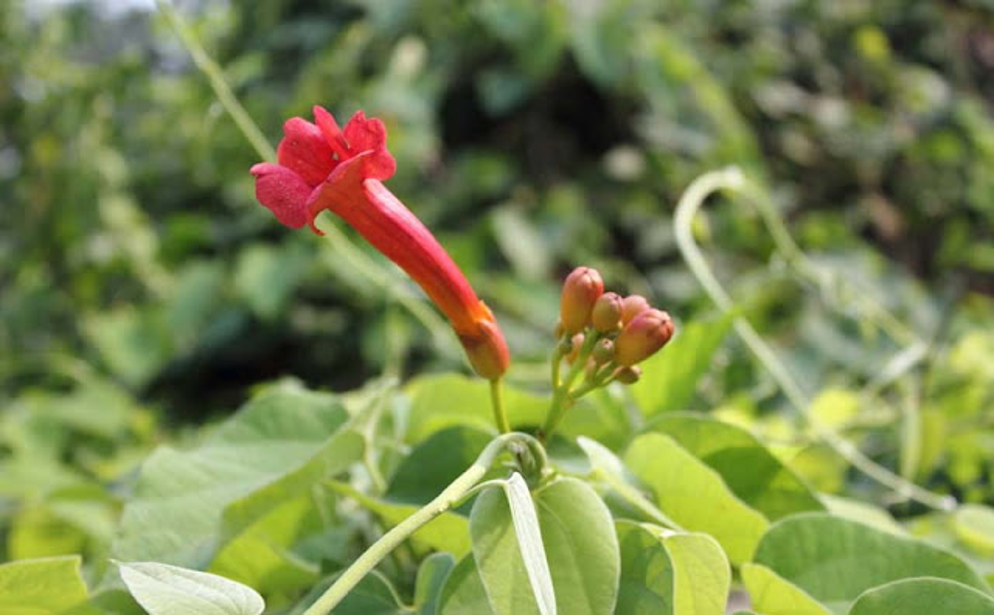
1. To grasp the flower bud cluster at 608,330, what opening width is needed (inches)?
About 0.9 inches
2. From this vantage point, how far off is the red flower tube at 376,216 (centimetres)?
About 33.1 centimetres
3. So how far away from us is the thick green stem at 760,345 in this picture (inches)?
About 18.0 inches
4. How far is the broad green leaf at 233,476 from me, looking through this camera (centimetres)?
About 35.2 centimetres
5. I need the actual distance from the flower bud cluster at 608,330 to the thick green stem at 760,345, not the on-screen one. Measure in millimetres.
About 146 millimetres
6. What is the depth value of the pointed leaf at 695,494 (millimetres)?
About 338 millimetres
